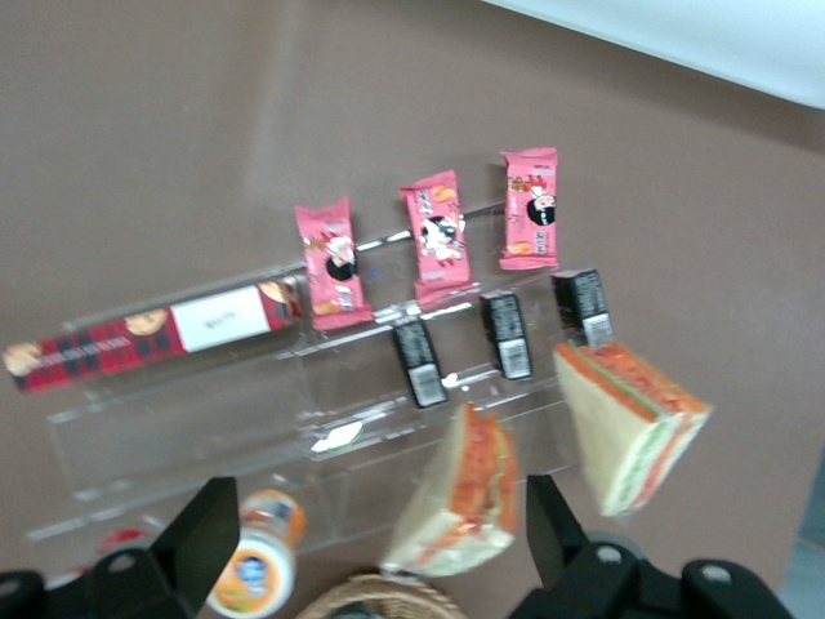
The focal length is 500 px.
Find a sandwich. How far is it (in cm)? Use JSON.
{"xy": [465, 502], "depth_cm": 31.5}
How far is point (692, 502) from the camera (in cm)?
59.0
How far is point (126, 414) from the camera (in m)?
0.529
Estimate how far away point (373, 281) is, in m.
0.544
